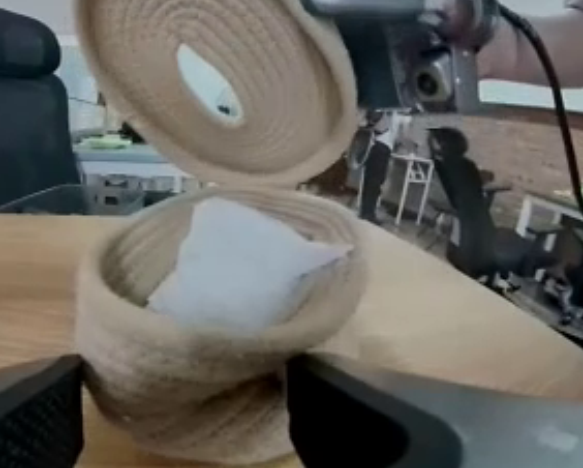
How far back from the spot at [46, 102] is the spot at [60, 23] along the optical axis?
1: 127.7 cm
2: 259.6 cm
2
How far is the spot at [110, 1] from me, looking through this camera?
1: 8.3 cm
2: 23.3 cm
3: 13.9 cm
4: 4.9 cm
3
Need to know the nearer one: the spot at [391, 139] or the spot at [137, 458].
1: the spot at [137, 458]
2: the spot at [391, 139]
1
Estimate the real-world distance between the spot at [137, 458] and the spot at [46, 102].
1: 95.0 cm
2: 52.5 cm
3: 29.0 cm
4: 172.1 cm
1
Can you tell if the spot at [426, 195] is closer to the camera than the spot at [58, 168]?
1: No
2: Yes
1
